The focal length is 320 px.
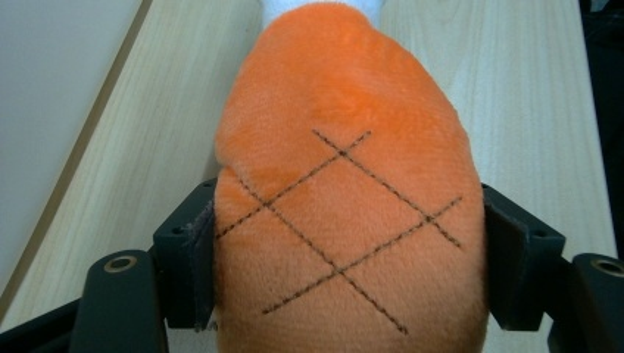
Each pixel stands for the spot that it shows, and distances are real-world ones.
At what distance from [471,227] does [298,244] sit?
1.46 inches

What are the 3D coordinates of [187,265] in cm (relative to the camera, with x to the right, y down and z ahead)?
(-2.6, 1.8, 6.6)

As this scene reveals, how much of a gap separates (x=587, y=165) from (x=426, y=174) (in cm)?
12.1

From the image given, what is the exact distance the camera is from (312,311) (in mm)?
61

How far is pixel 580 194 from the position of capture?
13.3cm

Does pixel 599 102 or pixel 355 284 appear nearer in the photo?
pixel 355 284

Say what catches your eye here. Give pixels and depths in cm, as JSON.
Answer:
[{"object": "orange plush drumstick", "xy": [346, 214], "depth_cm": 6.2}]

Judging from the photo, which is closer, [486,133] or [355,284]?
[355,284]

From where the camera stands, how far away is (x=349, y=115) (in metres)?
0.06

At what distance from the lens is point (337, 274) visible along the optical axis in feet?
0.20

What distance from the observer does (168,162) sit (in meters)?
0.13

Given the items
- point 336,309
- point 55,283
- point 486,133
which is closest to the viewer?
point 336,309

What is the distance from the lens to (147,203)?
127 millimetres

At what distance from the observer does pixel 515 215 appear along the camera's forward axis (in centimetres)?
7.2

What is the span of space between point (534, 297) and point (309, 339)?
0.05 m

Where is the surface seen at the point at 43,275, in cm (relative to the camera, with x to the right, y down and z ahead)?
(-10.0, 3.7, 11.8)

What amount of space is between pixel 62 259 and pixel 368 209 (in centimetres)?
12.3

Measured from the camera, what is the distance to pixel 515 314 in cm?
6.8
